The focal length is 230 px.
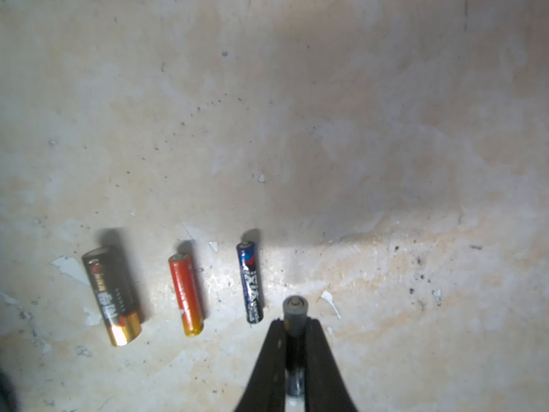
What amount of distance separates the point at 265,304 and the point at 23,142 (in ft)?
0.464

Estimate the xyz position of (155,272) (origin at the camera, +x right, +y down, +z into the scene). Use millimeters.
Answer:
(-65, 34, 130)

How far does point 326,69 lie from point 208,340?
0.153 meters

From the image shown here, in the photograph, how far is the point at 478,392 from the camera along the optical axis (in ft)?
0.494

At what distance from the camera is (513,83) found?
107 millimetres

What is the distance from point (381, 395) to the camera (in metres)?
0.150

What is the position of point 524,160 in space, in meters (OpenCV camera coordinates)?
(0.132, -0.022, 0.116)

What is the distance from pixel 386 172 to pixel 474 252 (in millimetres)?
70

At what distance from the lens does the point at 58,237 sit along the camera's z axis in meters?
0.126

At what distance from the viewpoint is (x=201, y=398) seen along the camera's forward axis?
151 millimetres

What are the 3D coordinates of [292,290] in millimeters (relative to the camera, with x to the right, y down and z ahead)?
(11, 45, 133)

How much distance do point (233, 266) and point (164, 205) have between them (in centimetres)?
4.7

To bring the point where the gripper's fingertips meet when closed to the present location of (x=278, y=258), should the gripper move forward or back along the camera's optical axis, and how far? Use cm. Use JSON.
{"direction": "forward", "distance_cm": 3.3}

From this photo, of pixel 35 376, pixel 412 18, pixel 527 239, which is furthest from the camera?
pixel 35 376

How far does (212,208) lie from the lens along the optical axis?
12.2cm

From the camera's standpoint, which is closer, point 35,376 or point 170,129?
point 170,129

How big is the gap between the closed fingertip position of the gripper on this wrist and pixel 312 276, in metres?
0.040

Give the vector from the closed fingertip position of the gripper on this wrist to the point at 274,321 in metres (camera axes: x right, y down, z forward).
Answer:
(-0.009, -0.008, -0.005)

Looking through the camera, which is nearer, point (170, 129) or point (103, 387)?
point (170, 129)

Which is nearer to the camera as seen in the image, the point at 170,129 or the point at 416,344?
the point at 170,129

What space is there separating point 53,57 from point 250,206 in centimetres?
10.7

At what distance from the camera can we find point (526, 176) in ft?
0.386

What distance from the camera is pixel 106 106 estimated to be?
0.363ft

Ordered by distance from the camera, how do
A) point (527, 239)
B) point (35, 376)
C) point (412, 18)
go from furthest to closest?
point (35, 376), point (527, 239), point (412, 18)

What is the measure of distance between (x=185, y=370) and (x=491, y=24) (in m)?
0.237

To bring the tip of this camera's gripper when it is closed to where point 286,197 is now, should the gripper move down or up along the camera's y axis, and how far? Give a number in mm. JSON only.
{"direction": "up", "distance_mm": 54}

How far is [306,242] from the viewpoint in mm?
126
